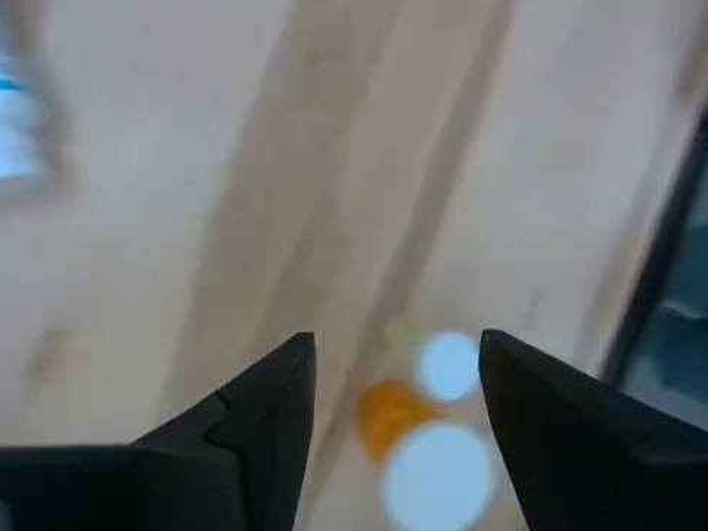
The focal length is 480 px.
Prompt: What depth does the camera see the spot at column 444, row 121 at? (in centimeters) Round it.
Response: 24

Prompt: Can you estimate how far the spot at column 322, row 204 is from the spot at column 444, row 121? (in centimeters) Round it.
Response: 8

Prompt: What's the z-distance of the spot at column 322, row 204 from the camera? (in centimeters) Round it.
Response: 23

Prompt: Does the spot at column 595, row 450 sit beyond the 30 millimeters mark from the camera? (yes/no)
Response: Yes.

